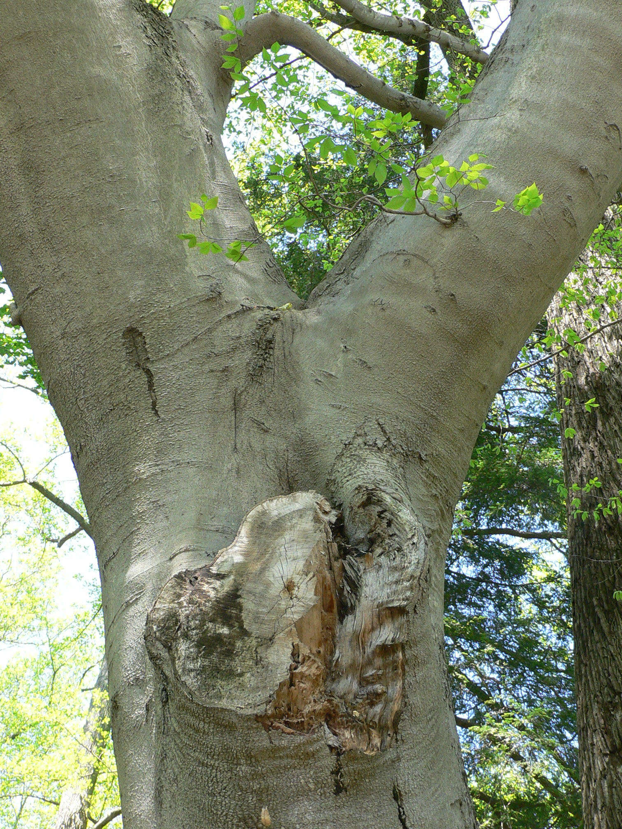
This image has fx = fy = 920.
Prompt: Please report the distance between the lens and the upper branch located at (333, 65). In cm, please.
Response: ~249 cm

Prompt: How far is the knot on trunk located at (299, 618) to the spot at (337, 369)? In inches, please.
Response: ~18 in

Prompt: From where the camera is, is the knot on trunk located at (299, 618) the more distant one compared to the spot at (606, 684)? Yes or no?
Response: no

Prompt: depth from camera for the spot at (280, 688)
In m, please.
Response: ~1.21 m

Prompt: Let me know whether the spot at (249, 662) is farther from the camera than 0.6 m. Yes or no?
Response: yes

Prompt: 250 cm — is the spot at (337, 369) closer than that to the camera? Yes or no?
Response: yes

